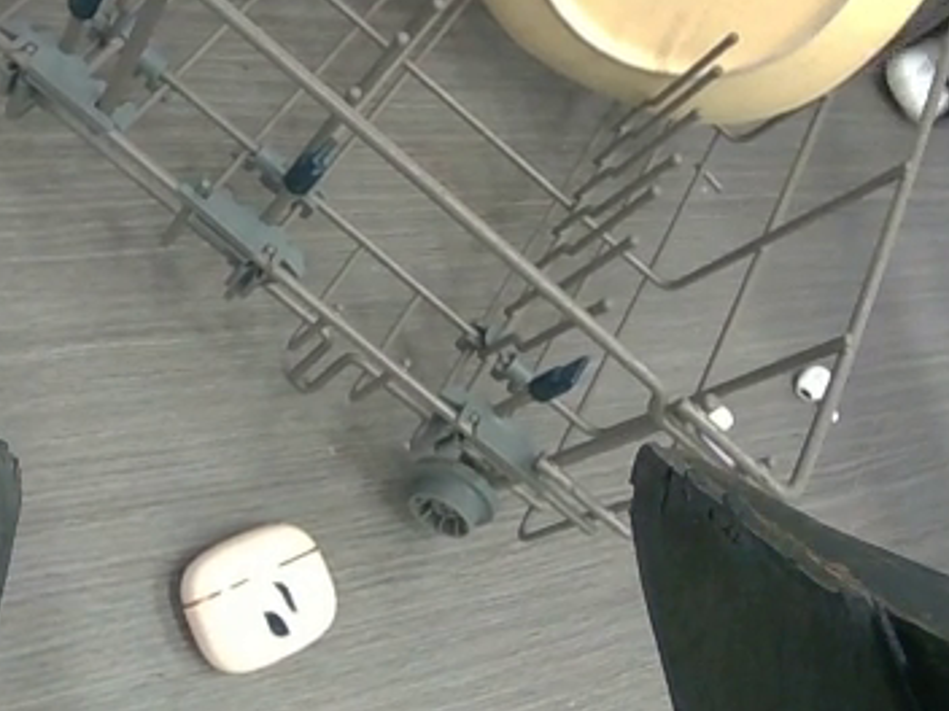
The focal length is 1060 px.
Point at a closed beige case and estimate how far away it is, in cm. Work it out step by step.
Pixel: (257, 601)
Endpoints: (187, 628), (328, 567)
Apparent span = √((328 - 187)² + (628 - 567)²) = 154 px
True span ≈ 5.3 cm
Depth = focal length · true span / apparent span = 1060 · 5.3 / 154 = 36.5 cm
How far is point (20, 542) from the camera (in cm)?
35.5
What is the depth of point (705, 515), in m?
0.12
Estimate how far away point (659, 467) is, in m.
0.14
